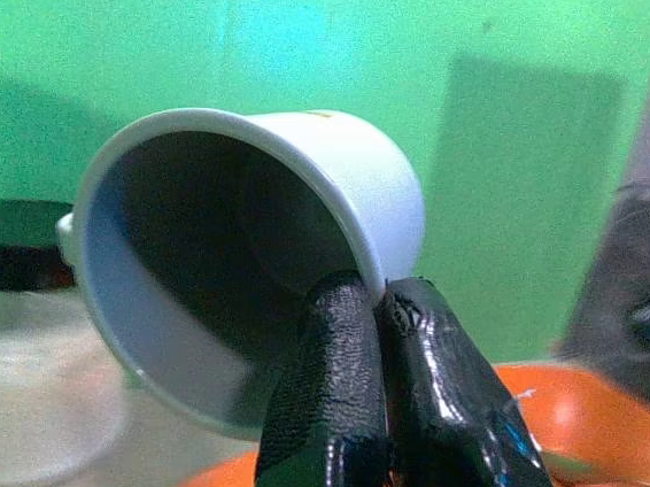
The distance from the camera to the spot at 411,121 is 0.416 m.
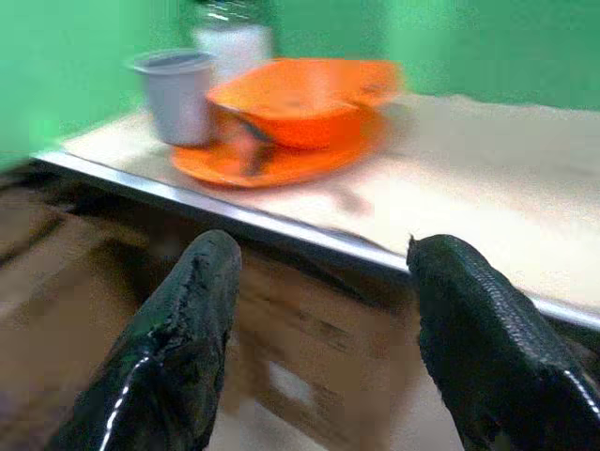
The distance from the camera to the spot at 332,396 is 0.664 m.
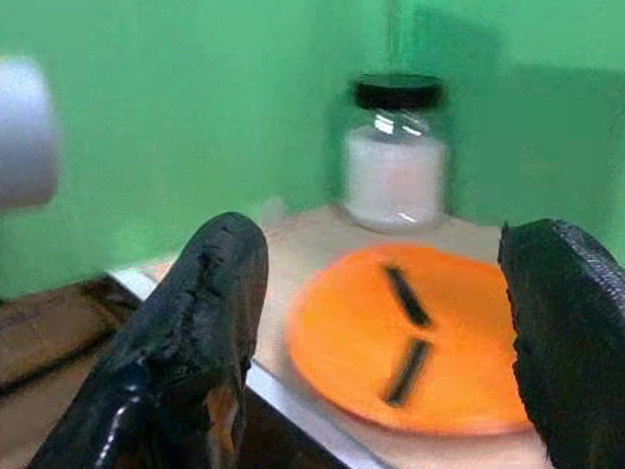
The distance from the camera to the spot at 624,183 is 0.480 m.
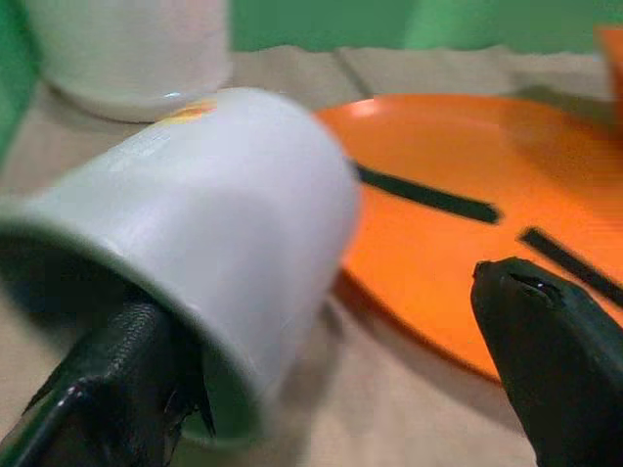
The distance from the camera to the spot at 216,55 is 0.246 m.
